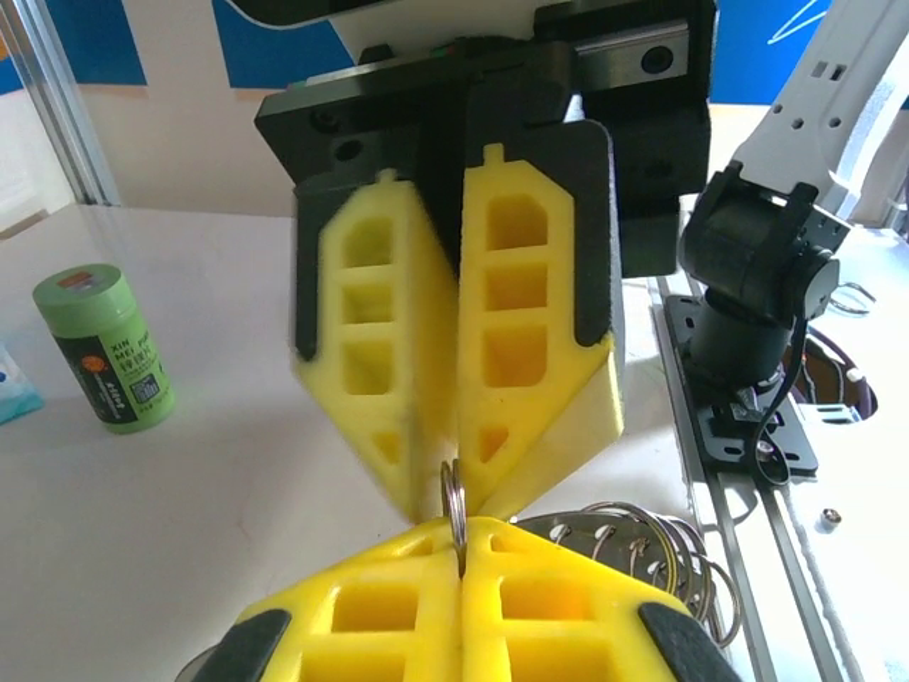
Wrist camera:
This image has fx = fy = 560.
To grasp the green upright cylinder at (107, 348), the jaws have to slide left.
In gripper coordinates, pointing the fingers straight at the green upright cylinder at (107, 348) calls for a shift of 22cm to the left and 8cm down.
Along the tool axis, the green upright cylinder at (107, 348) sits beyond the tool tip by 23cm.
